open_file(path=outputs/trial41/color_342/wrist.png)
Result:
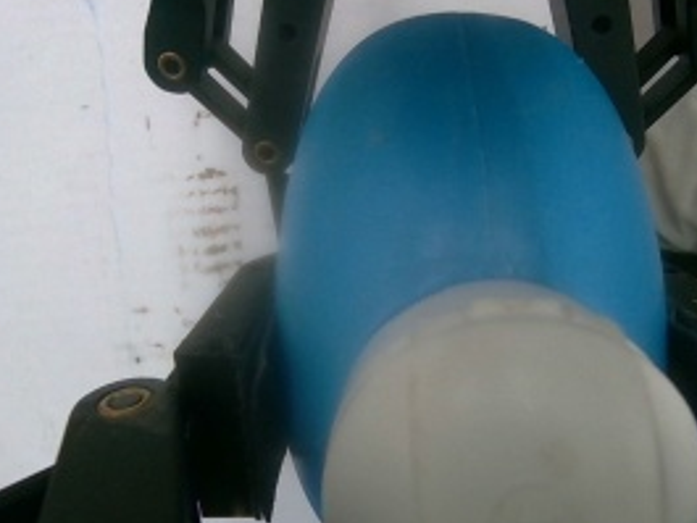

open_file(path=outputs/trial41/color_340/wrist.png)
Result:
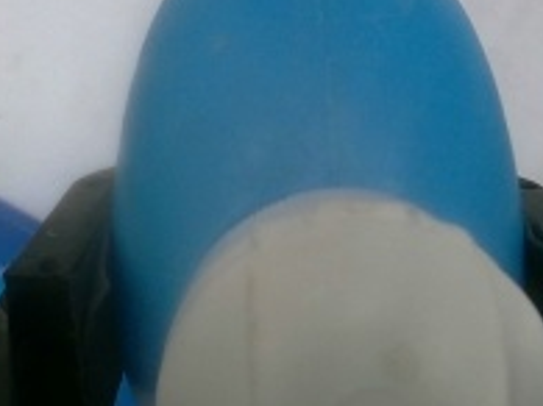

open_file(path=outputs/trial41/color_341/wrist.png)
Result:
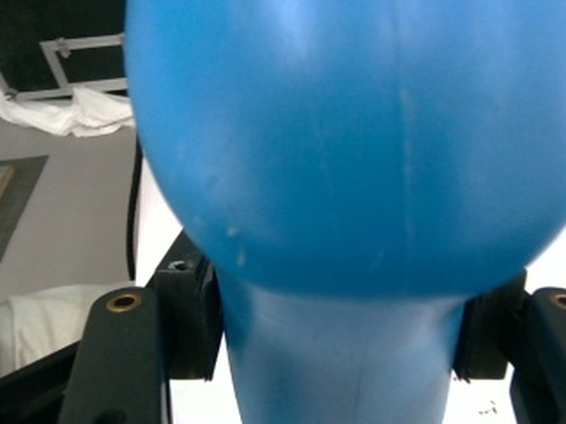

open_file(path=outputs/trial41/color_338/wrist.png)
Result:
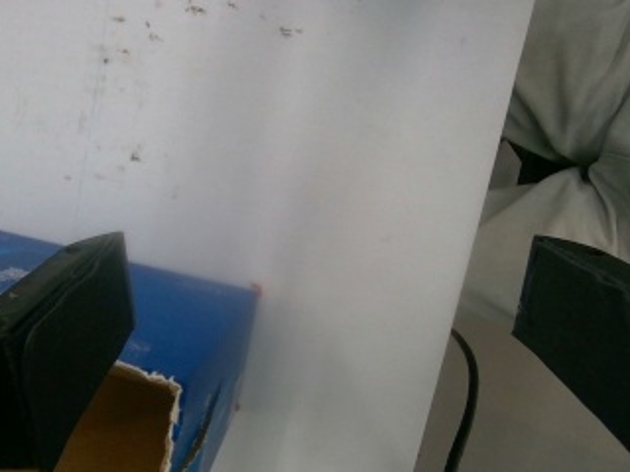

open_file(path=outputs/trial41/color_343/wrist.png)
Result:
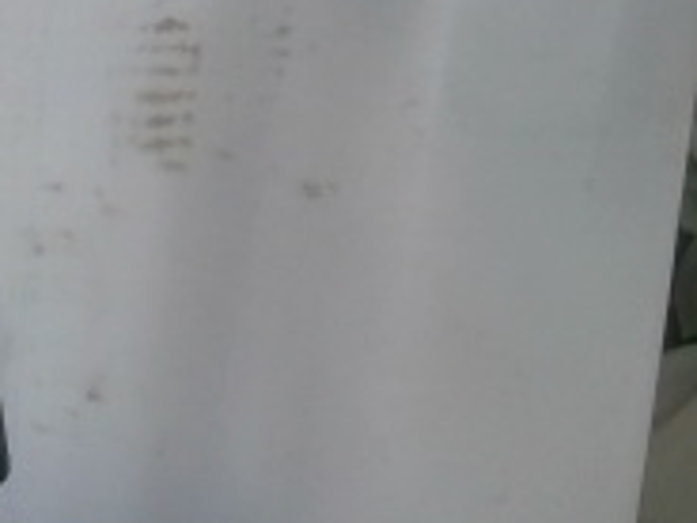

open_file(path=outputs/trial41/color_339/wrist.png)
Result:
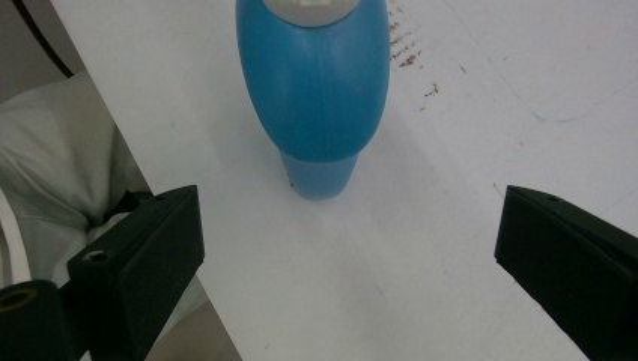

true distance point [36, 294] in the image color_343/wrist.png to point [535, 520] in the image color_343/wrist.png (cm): 26
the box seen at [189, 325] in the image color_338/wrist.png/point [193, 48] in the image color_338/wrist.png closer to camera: box seen at [189, 325] in the image color_338/wrist.png
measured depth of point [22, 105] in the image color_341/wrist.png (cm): 183
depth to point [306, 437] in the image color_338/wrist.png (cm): 33
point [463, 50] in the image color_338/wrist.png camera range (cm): 30
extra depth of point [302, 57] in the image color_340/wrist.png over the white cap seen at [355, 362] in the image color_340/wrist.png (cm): 2
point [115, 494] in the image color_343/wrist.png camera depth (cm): 39
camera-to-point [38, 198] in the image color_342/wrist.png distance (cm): 36
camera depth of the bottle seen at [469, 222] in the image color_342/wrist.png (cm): 6
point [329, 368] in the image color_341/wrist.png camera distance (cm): 6
